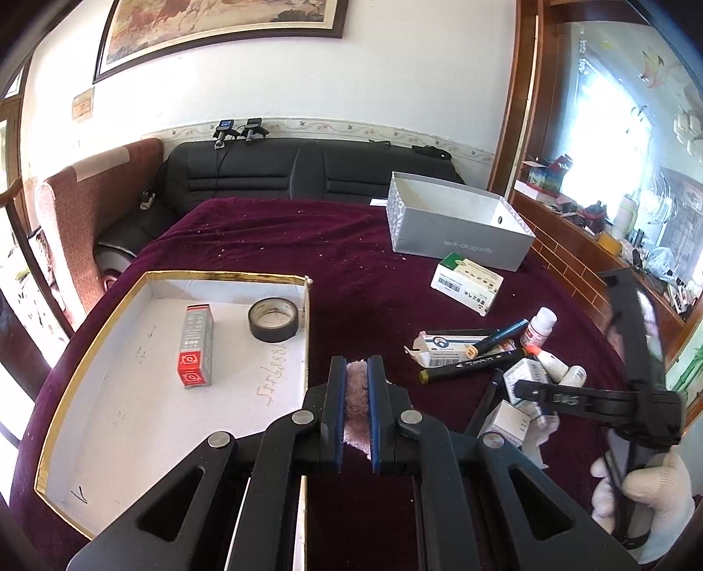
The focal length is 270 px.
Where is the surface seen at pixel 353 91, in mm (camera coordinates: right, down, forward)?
(2, -1234, 1275)

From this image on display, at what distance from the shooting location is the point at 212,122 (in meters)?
1.245

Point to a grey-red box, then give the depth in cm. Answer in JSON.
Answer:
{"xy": [195, 345], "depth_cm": 21.9}

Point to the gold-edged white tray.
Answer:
(131,439)

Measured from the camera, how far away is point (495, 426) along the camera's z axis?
0.575 ft

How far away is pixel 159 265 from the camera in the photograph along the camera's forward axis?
352 mm

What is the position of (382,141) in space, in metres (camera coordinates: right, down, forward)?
(0.184, -0.974, 1.484)

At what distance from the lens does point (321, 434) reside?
2.89 inches

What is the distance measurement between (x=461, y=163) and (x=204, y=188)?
1648mm

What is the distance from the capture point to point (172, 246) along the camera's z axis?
1.305 ft

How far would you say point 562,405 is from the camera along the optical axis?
129mm

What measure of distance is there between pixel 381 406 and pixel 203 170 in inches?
62.05

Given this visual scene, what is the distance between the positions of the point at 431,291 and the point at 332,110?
1.475m

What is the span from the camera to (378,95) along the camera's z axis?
4.281 feet

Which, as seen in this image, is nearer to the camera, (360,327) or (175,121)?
(360,327)

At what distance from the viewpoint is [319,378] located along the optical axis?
250 mm

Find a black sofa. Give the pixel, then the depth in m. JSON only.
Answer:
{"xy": [307, 171], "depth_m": 1.307}

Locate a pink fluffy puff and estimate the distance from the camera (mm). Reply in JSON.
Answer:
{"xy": [357, 397], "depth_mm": 103}

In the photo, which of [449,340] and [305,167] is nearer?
[449,340]

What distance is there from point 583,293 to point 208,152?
6.356 feet

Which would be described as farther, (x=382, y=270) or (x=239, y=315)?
(x=382, y=270)
